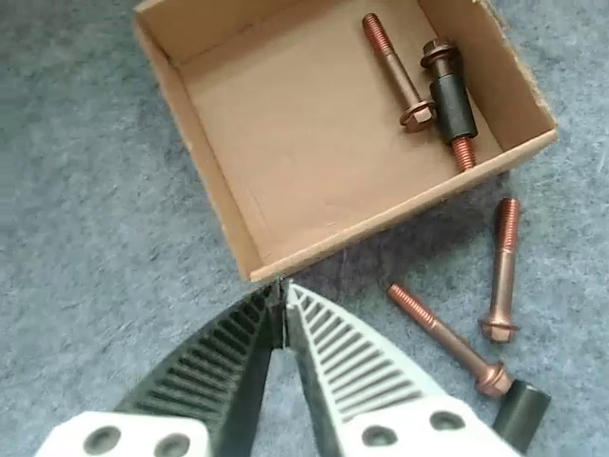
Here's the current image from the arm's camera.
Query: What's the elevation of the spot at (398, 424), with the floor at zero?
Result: 16.9 centimeters.
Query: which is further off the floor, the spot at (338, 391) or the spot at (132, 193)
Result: The spot at (338, 391).
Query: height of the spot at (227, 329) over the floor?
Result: 13.9 centimeters.
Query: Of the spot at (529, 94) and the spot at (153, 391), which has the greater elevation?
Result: The spot at (153, 391).
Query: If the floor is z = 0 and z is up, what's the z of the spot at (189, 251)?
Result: 0.0 centimeters.
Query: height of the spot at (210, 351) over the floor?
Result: 14.8 centimeters.
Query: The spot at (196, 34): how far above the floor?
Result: 2.0 centimeters.
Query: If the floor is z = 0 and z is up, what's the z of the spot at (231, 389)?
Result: 15.8 centimeters.
